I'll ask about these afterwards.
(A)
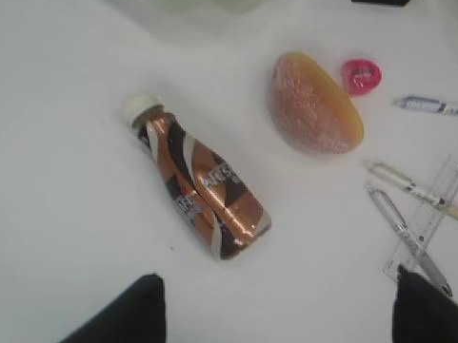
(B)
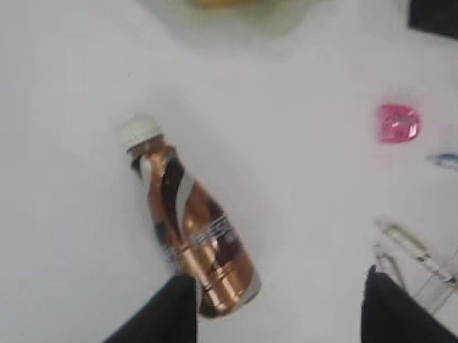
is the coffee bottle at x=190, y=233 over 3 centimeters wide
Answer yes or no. yes
